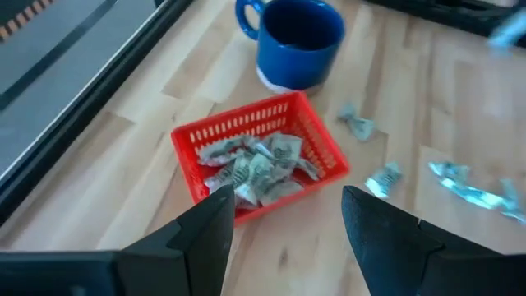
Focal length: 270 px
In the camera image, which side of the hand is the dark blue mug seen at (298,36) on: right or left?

Right.

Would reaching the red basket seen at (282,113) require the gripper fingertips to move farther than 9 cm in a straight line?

Yes.

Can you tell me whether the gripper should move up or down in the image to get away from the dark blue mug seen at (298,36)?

Down.

